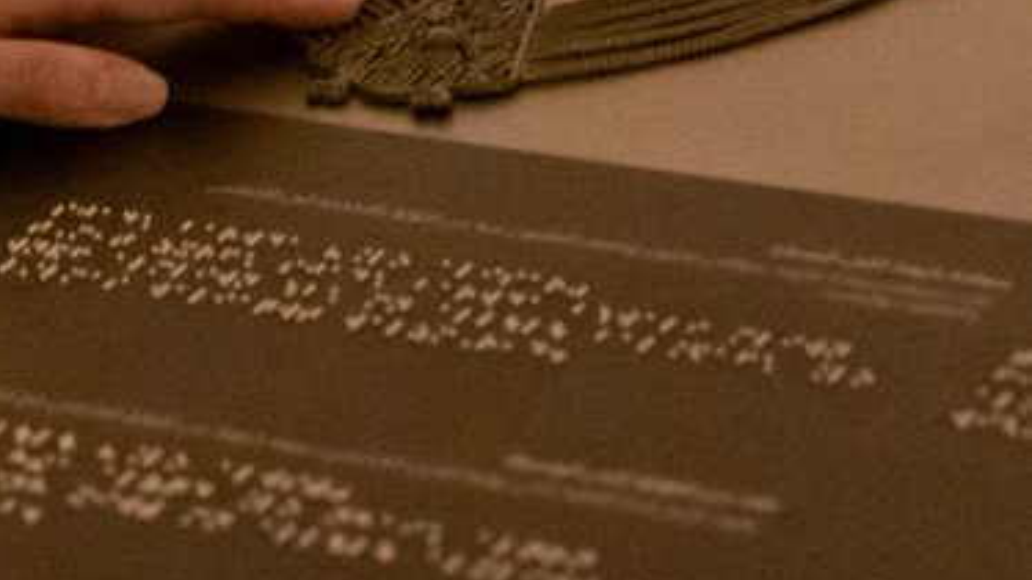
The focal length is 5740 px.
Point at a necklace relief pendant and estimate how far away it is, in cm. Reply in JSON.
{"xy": [431, 51], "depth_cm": 147.9}
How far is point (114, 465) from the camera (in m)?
1.255
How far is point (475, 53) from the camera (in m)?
1.476
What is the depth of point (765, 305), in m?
1.325
